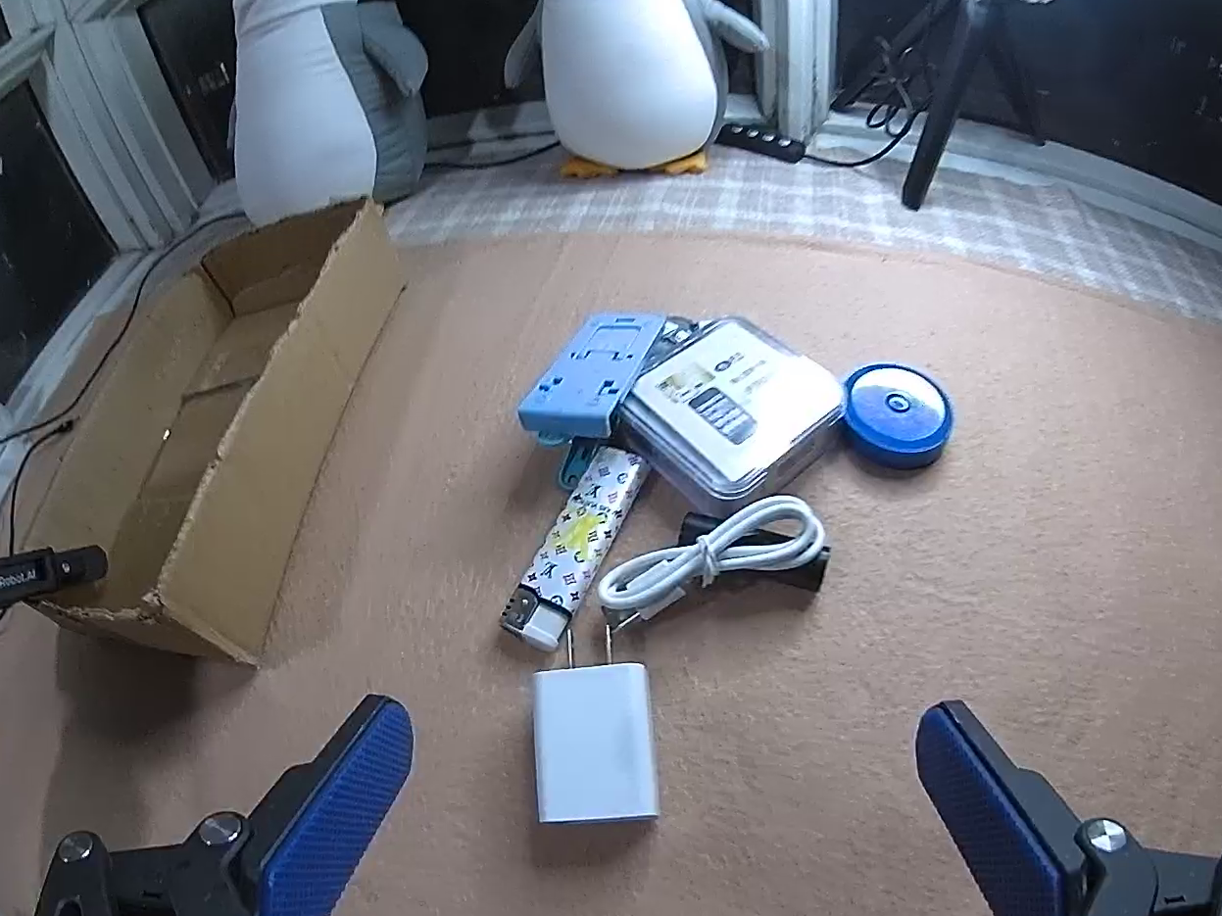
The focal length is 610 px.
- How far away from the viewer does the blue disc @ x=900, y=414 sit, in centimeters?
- 22.8 cm
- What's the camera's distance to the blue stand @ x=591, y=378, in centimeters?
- 22.5 cm
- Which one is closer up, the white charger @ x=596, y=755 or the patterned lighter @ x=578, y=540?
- the white charger
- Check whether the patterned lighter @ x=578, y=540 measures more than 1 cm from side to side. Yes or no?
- yes
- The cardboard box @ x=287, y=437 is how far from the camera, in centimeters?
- 22.6 cm
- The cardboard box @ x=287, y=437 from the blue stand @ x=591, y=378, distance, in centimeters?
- 13.8 cm
